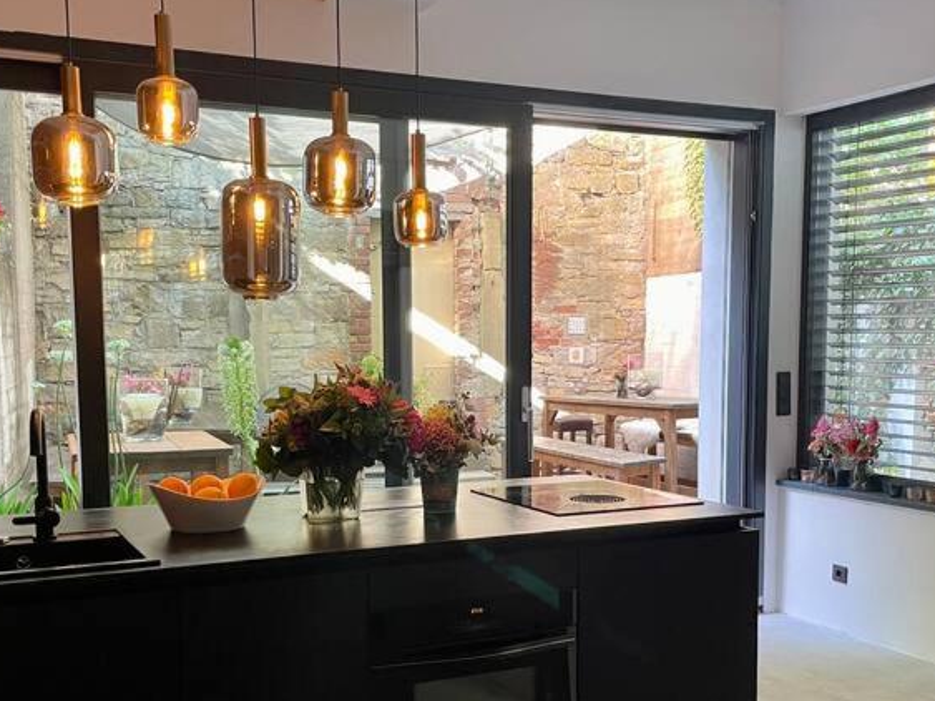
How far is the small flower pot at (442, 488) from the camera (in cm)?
312.3
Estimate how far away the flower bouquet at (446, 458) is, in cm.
305.7
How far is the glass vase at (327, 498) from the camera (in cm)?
299.4
